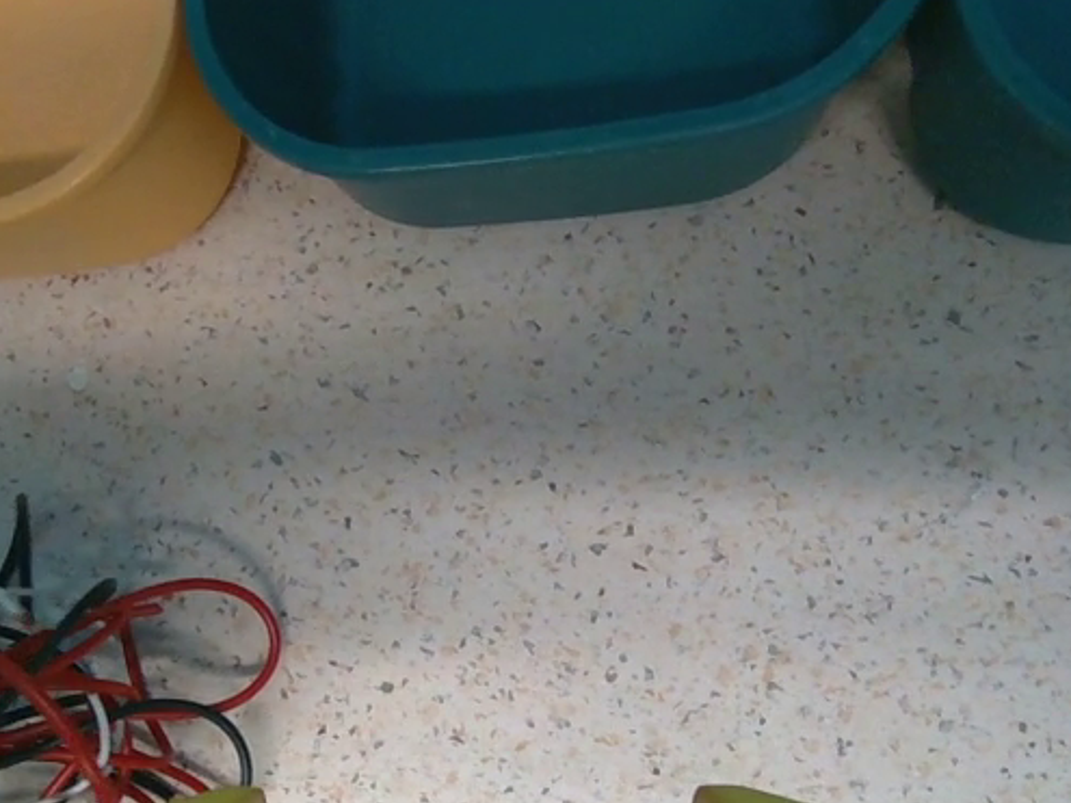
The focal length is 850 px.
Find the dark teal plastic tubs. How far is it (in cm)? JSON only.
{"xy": [593, 174], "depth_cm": 19.3}
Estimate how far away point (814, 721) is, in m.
0.22
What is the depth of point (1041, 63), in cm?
21.7
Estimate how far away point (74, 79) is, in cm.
27.0
